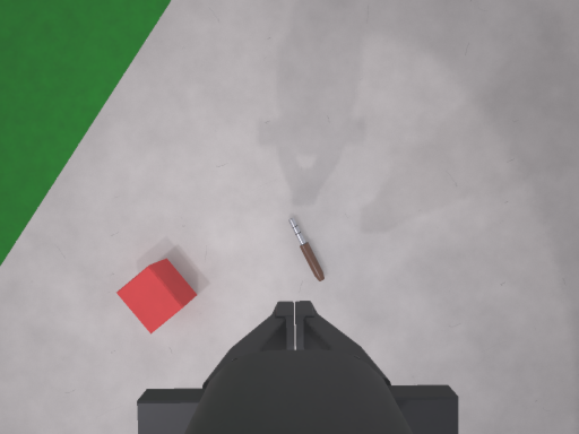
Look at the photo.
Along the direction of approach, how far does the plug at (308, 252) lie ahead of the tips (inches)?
3.9 in
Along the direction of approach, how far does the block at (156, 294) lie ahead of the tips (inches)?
3.0 in
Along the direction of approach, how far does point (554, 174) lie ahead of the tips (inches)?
4.2 in
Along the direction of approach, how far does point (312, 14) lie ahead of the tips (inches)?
4.2 in
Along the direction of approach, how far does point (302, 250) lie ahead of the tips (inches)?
3.9 in
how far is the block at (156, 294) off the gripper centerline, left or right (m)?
left 0.128 m
